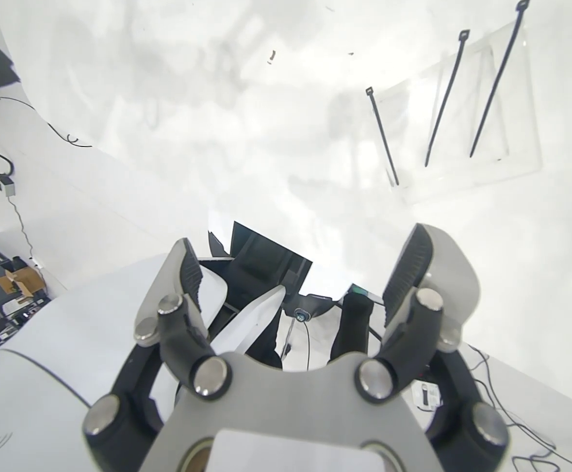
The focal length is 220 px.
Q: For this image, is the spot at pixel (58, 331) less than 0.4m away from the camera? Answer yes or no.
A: Yes
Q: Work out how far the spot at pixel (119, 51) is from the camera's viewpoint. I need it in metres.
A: Around 0.268m.
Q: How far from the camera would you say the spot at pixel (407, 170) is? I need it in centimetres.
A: It's about 19.9cm away.
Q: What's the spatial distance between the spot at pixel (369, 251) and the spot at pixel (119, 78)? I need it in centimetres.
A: Just about 39.9cm.
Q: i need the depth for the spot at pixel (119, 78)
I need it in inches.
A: 11.3in from the camera.
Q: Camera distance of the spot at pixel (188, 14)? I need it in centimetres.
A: The camera is 21.4cm from the spot at pixel (188, 14).
